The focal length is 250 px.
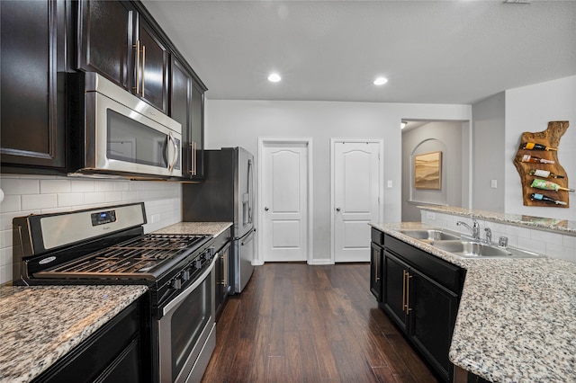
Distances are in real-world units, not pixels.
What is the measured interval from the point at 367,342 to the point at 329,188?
7.75ft

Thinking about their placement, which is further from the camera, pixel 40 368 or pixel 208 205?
pixel 208 205

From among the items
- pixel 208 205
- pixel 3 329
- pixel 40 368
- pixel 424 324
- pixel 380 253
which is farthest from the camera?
pixel 208 205

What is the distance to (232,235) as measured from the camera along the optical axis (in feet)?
9.41

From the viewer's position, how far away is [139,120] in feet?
4.90

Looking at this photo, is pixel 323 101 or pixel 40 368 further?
pixel 323 101

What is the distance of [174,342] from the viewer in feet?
4.22

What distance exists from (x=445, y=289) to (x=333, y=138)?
289cm

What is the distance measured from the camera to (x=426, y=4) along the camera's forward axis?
184 centimetres

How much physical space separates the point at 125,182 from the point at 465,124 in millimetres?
4909

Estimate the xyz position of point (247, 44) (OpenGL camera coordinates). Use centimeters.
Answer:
(-39, 139, -237)

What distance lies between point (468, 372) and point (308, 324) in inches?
69.9

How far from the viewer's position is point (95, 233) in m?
1.54

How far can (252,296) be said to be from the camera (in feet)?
9.48

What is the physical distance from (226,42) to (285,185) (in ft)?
7.32

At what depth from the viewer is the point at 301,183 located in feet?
13.4

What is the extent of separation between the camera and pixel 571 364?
56 cm

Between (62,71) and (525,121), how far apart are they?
4815mm

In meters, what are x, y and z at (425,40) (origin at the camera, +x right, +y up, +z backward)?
(1.25, 1.38, -2.29)

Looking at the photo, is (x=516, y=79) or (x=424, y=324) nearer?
(x=424, y=324)

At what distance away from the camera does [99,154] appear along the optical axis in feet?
3.84

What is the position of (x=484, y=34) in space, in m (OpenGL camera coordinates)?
(1.74, 1.39, -2.22)

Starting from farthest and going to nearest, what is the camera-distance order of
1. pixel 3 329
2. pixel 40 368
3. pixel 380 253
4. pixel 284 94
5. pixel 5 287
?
1. pixel 284 94
2. pixel 380 253
3. pixel 5 287
4. pixel 3 329
5. pixel 40 368
